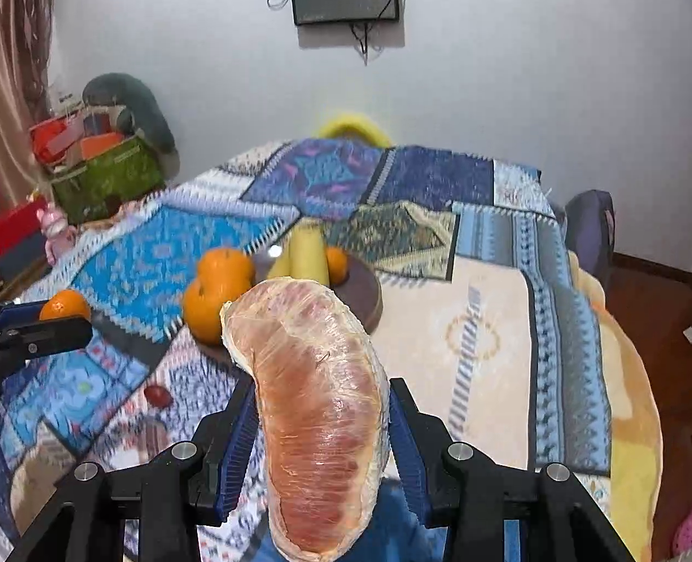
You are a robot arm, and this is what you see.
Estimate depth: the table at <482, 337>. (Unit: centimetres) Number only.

29.4

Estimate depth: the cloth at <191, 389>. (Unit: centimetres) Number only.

25.7

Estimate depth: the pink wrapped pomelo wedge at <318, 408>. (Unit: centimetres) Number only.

9.9

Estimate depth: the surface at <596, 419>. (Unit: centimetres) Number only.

21.6

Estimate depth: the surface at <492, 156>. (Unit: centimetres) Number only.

124.2

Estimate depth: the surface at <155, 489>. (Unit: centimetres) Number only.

5.6

